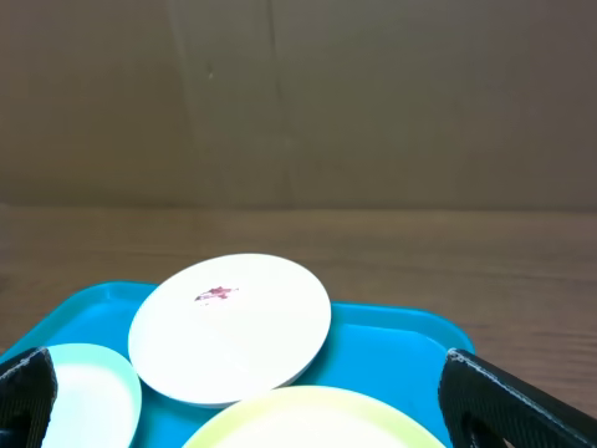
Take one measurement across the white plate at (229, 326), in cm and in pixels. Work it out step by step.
True size ≈ 18.3 cm
Edge pixels: (131, 357), (329, 297)
Size in pixels = √((329 - 131)² + (357 - 297)²) = 207 px
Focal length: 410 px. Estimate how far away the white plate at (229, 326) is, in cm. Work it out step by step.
Depth = focal length · true size / size in pixels = 410 · 18.3 / 207 = 36.2 cm
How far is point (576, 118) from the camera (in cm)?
47.3
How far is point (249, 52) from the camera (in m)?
0.56
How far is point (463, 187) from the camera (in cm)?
55.5
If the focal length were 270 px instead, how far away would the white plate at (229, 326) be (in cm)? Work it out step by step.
Depth = focal length · true size / size in pixels = 270 · 18.3 / 207 = 23.9 cm
